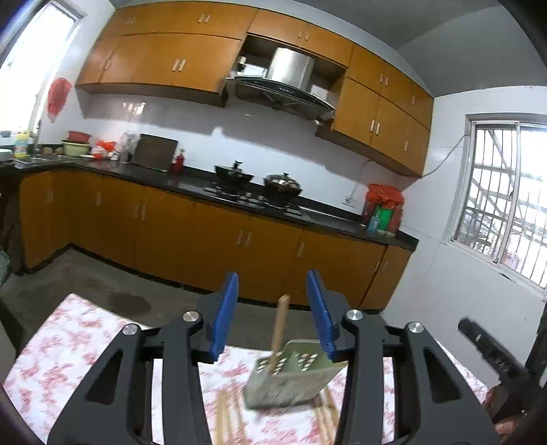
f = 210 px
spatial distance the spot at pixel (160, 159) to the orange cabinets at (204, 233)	34.5 in.
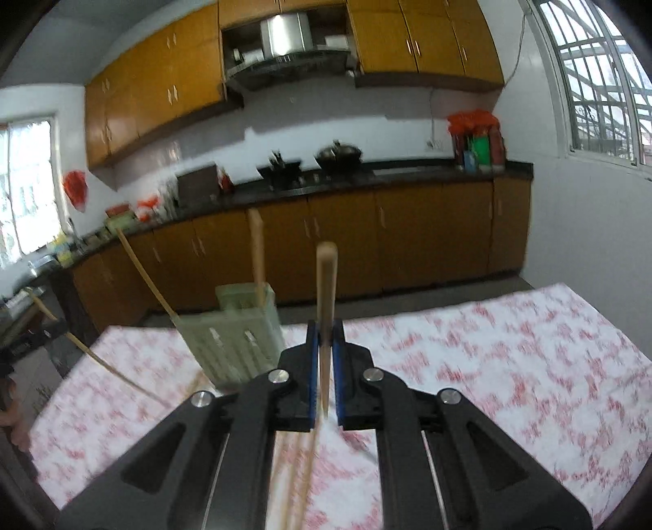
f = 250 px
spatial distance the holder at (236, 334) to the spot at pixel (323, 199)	46.0 in.
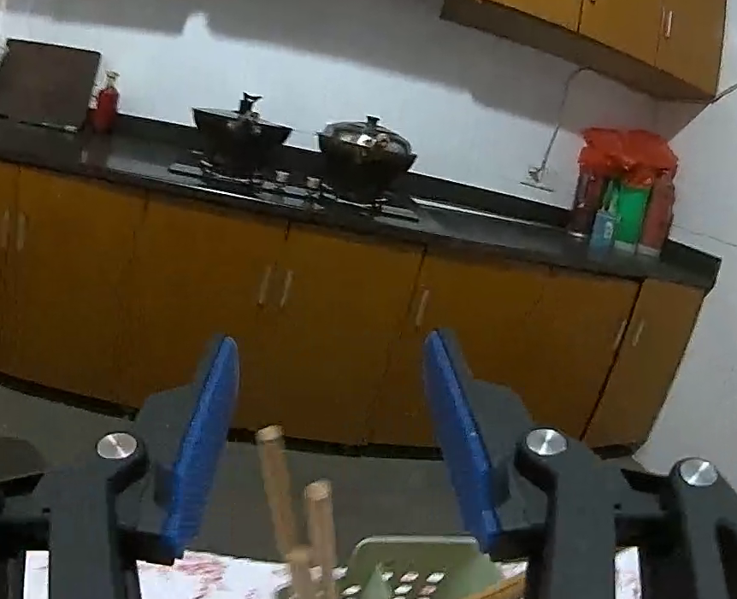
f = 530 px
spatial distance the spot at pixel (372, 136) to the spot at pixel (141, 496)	58.6 in.
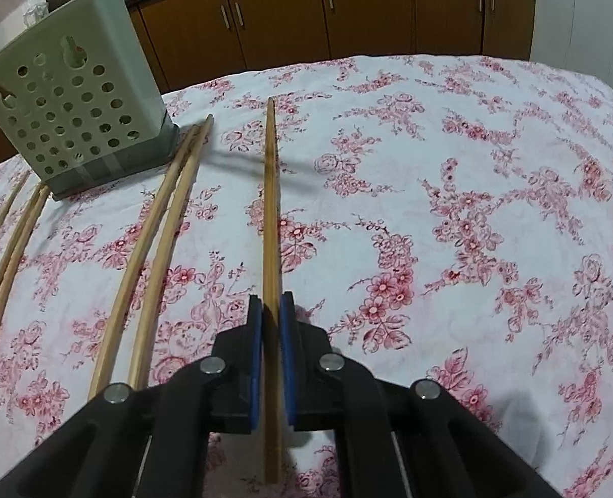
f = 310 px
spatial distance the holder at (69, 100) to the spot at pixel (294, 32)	47.8 in.
